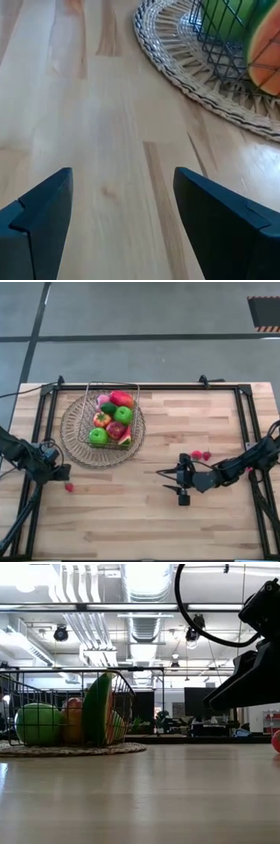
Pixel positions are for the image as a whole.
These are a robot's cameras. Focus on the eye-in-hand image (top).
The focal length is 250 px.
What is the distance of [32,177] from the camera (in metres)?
0.164

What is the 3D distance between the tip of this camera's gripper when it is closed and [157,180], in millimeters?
83

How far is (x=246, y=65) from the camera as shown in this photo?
0.852 ft

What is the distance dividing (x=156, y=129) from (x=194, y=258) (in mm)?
108

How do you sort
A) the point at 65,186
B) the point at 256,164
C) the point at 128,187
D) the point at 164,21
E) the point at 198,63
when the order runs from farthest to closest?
the point at 164,21, the point at 198,63, the point at 256,164, the point at 128,187, the point at 65,186

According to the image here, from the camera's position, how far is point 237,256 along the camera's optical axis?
0.070m

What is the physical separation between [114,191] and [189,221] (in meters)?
0.086

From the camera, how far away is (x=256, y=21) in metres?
0.234

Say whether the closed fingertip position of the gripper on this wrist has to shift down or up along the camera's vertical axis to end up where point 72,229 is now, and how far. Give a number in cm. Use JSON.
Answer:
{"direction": "down", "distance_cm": 3.5}

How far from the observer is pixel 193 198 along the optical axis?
0.091 metres

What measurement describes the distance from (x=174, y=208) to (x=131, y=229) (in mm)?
35

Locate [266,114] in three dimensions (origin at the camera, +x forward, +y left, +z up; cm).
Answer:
(27.7, -12.6, 2.6)

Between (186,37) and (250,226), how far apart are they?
0.325m

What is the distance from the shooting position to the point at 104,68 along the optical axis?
270 mm

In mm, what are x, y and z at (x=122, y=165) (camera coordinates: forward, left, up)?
(191, 14, -19)

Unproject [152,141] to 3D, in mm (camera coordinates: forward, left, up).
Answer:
(215, -9, -2)

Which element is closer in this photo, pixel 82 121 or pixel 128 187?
pixel 128 187

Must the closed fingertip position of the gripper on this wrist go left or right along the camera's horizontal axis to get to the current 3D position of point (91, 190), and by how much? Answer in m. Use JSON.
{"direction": "left", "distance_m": 0.028}

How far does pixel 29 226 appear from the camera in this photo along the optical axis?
5.8cm

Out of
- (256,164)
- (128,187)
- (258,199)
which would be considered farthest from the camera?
(256,164)

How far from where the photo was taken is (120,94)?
0.248 m

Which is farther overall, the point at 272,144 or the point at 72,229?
the point at 272,144

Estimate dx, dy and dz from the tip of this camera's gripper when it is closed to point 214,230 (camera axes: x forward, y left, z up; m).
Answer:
(-0.030, -0.028, -0.008)

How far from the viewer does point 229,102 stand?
27.5cm

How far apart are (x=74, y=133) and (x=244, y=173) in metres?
0.140

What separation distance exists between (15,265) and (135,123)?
0.597 feet

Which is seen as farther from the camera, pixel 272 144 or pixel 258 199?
pixel 272 144
